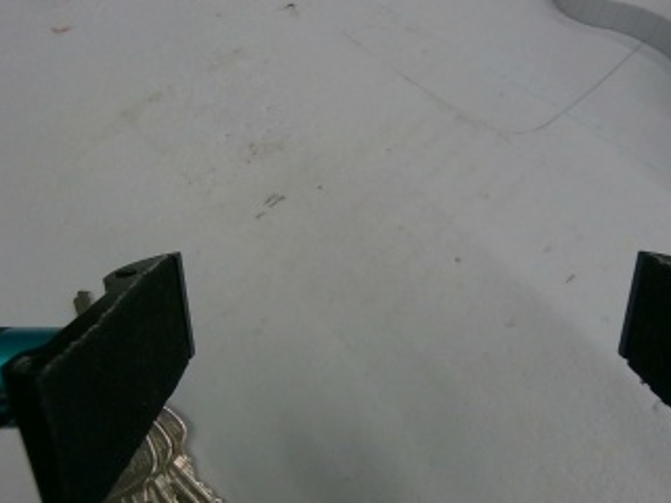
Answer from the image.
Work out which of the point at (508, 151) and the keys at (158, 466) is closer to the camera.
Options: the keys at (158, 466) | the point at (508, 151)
the keys at (158, 466)
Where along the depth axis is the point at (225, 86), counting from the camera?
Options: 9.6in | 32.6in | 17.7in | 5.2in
9.6in
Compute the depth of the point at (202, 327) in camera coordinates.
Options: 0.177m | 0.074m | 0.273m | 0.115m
0.177m
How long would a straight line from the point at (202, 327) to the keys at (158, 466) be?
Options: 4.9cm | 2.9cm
4.9cm
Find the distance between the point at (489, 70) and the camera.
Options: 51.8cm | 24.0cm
24.0cm
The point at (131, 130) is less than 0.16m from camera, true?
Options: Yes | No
No
